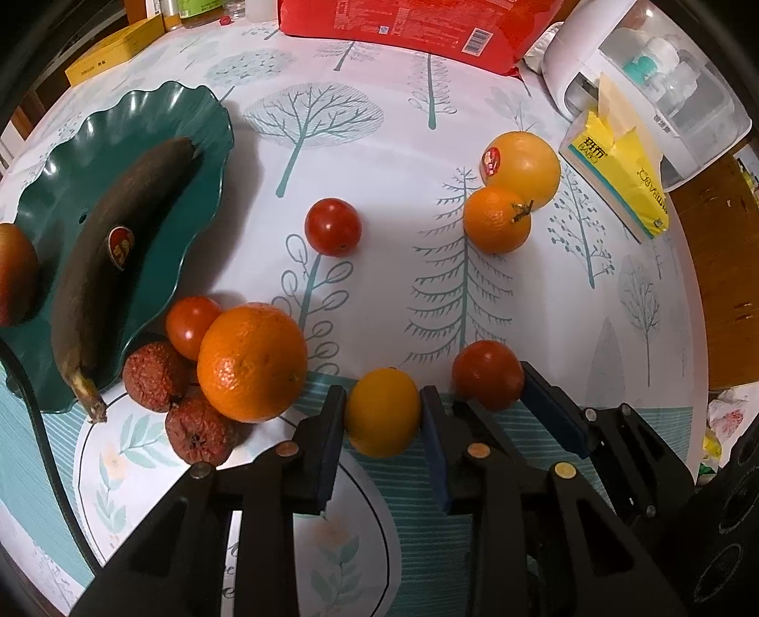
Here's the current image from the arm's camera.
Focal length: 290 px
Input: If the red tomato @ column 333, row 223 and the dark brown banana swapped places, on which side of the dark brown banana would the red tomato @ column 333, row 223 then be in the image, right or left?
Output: left
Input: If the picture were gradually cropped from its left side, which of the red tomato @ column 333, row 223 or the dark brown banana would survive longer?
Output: the red tomato
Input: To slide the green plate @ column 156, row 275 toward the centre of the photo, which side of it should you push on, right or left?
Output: left
